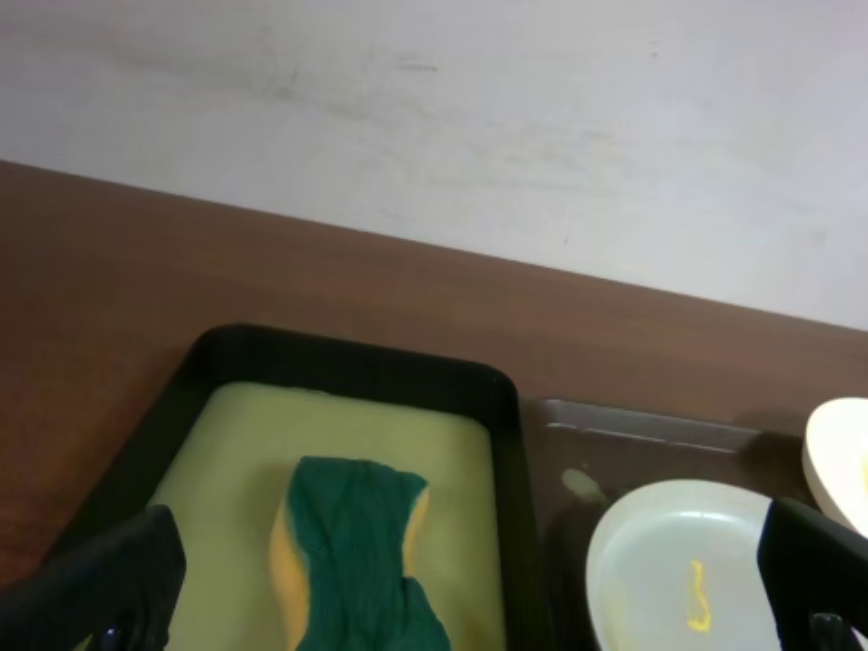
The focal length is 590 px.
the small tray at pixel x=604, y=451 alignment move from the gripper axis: 0.09 metres to the right, 0.17 metres down
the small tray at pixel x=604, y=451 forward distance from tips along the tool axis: 0.24 metres
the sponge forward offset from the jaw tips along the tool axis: 0.13 metres
